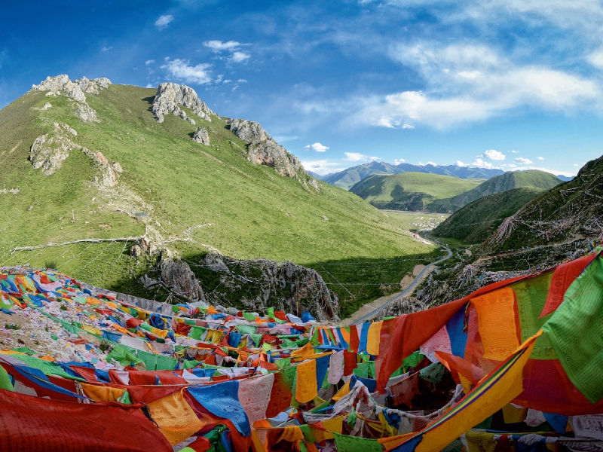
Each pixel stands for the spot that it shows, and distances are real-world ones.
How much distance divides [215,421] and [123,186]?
5168 centimetres

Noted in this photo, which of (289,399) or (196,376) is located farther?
(196,376)

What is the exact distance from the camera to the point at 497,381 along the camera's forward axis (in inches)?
112

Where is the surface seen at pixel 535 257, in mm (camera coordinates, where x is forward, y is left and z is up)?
(18969, -14786, -1976)

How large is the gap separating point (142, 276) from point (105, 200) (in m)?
19.6

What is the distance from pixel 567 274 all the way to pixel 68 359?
9.34 m

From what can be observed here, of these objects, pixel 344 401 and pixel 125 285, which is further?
pixel 125 285

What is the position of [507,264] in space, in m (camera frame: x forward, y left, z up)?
(20.48, -14.06, -2.60)

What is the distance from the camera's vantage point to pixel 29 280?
11.7 meters

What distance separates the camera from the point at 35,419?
219 centimetres

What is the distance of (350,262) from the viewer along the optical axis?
188 ft

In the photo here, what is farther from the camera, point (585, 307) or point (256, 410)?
point (256, 410)

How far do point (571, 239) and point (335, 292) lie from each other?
27.4 meters

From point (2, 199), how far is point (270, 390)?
5427cm

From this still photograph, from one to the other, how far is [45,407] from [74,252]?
34.3 meters

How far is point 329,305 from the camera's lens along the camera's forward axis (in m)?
32.8

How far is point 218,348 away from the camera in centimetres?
1042

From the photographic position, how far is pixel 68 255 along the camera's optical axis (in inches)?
1161

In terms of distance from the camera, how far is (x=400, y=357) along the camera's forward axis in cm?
489

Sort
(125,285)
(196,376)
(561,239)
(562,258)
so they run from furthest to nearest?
(125,285) > (561,239) > (562,258) > (196,376)

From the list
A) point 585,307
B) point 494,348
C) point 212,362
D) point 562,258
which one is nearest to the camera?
point 585,307

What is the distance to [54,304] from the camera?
10.7 meters

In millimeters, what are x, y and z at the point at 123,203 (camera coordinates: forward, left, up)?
(39750, 23600, 3044)
